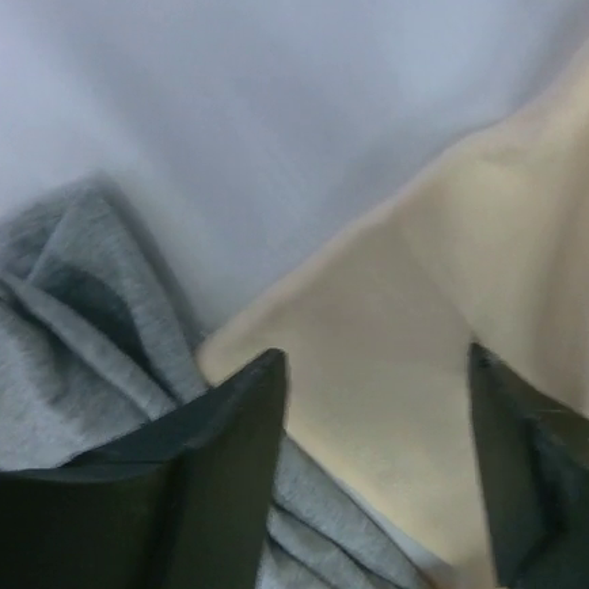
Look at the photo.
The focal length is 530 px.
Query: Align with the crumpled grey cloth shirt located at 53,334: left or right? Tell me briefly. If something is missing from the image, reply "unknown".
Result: Left, I think.
